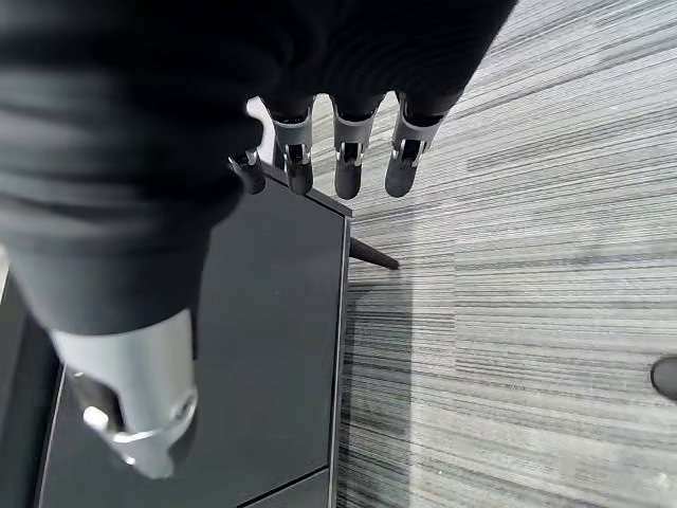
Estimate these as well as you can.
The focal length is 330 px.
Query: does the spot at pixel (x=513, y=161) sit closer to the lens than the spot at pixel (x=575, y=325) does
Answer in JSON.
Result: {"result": false}
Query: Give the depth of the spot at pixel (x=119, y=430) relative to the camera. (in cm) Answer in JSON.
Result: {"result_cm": 6.8}
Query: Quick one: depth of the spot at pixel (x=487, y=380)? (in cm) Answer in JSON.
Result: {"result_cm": 56.2}
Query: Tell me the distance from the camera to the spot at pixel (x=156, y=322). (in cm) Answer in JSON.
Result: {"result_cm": 6.0}
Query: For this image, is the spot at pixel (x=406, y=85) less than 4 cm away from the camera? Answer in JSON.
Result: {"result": false}
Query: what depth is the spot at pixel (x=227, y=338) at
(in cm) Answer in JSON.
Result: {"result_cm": 36.4}
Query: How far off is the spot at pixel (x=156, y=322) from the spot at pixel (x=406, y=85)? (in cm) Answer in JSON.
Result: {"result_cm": 7.5}
